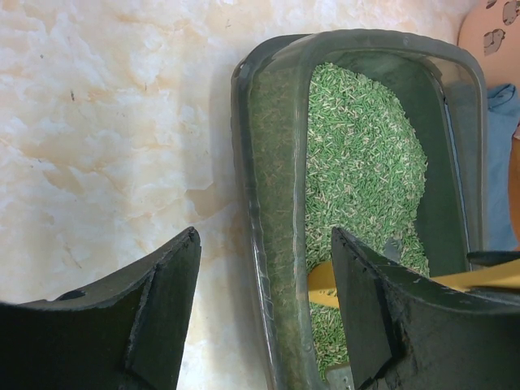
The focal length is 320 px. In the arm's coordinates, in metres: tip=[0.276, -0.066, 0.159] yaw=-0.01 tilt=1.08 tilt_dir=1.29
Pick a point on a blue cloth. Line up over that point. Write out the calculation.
Blue cloth: pixel (502, 97)
Going straight down, the gripper lands at: (195, 238)
Error right in the image ≈ 0.375 m
Error up in the image ≈ 0.180 m
Image right, in the arm's axes = (cos(yaw), sin(yaw)) = (cos(-0.01), sin(-0.01)) = (1.000, -0.010)
Image up, in the arm's axes = (-sin(yaw), cos(yaw)) = (0.010, 1.000)
Move = error right × image right + error up × image up = 0.375 × (1.000, -0.010) + 0.180 × (0.010, 1.000) = (0.377, 0.176) m
Goal = tip + move = (0.276, -0.066) + (0.377, 0.176) = (0.653, 0.110) m
Length of the move = √(0.377² + 0.176²) = 0.416 m
Lined up to begin with (within 0.02 m)? 0.416 ≥ 0.02, so no
